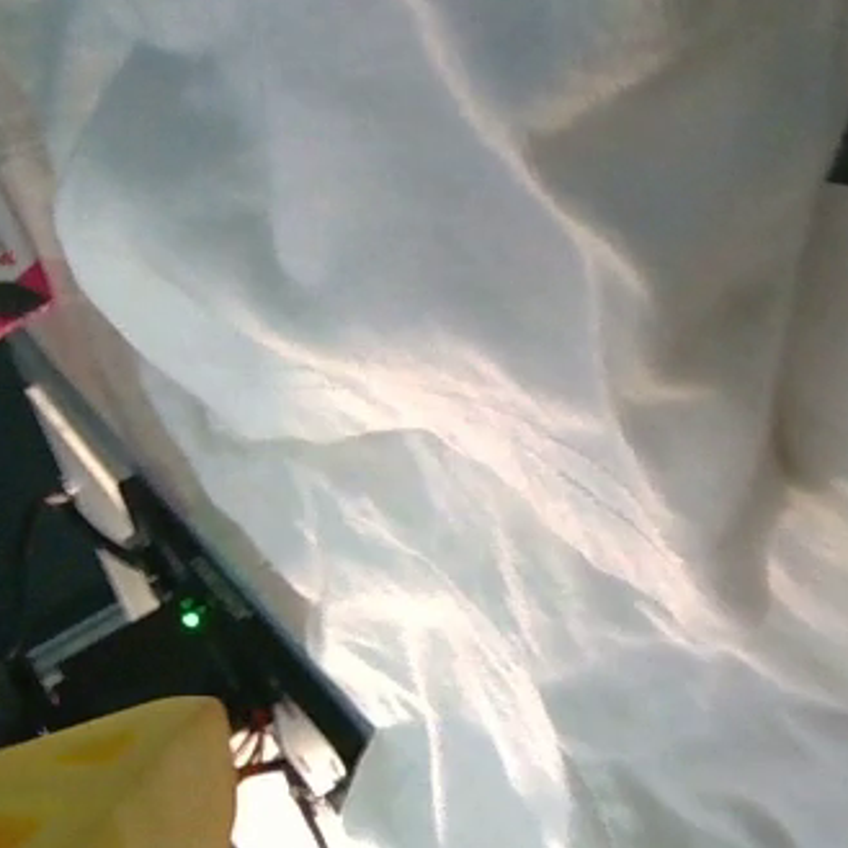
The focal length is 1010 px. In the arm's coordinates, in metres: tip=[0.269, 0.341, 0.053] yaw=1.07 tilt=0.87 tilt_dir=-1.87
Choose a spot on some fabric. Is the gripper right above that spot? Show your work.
Fabric: pixel (658, 460)
Spot straight below the gripper: (843, 539)
Gap right in the picture ≈ -0.012 m
Gap up in the picture ≈ 0.015 m
Picture right, in the arm's axes = (cos(yaw), sin(yaw)) = (cos(1.07), sin(1.07)) = (0.480, 0.877)
Picture up, in the arm's axes = (-sin(yaw), cos(yaw)) = (-0.877, 0.480)
Move = gap right × picture right + gap up × picture up = -0.012 × (0.480, 0.877) + 0.015 × (-0.877, 0.480) = (-0.019, -0.003) m
Target = tip + move = (0.269, 0.341) + (-0.019, -0.003) = (0.250, 0.338) m
Length of the move = √((-0.019)² + (-0.003)²) = 0.019 m
Lined up (within 0.02 m)? 0.019 < 0.02, so yes
